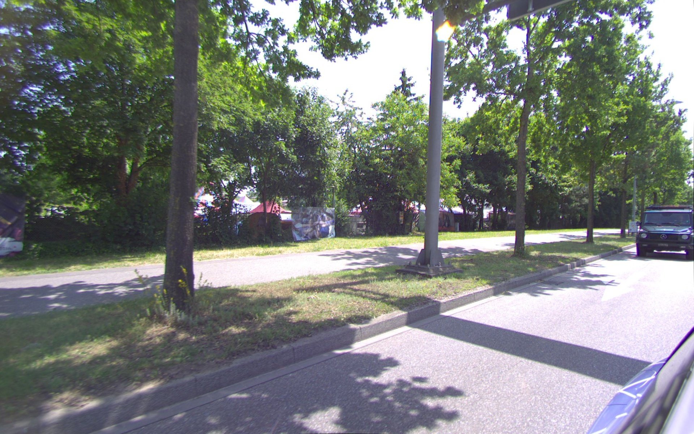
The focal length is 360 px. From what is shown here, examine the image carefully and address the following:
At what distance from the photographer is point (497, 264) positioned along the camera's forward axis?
389 inches

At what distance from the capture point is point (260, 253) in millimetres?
10272

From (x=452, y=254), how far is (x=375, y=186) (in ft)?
42.3

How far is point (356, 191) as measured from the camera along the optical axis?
78.2 feet

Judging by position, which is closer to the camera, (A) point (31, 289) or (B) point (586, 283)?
(A) point (31, 289)

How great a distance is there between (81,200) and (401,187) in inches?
692

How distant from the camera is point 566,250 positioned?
45.8 feet

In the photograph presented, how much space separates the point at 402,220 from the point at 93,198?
64.1ft

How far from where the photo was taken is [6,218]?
9.48m

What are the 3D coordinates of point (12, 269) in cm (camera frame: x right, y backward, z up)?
(-637, -692, -106)

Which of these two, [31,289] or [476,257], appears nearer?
[31,289]

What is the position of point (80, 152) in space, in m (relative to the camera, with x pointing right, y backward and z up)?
(-10.16, -13.92, 2.26)

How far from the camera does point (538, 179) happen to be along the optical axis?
114 ft

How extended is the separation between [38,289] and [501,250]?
13.1 m

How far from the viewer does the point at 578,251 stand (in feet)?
44.7

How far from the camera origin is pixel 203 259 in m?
9.05

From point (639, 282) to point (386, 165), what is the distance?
17085 mm

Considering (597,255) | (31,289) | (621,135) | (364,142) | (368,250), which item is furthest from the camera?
(364,142)

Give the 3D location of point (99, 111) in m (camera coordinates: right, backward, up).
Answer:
(-6.01, -8.86, 2.40)

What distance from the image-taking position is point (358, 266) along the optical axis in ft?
30.0

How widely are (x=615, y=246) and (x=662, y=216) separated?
7.09ft

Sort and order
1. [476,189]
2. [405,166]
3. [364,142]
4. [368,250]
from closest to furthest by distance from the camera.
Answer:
[368,250]
[405,166]
[364,142]
[476,189]

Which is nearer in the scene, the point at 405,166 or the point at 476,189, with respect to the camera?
the point at 405,166
